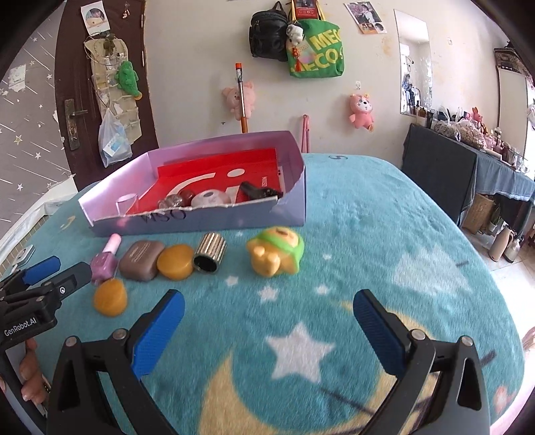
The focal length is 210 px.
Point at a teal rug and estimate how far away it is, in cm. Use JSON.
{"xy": [276, 355], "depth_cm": 11.2}
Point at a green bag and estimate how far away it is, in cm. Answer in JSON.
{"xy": [320, 59], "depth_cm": 77.2}
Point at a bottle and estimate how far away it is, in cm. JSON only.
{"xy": [104, 263], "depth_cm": 16.6}
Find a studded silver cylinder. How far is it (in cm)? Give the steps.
Pixel: (210, 251)
Edges: (197, 248), (222, 257)
Apparent size = sqrt((222 - 197)**2 + (257 - 248)**2) = 27 px
True size ~ 2.3 cm
Distance from the camera = focal length * true size / apparent size = 210 * 2.3 / 27 = 17.9 cm
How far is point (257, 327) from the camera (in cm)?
13.0
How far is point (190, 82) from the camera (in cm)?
99.2
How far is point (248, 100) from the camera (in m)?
1.006
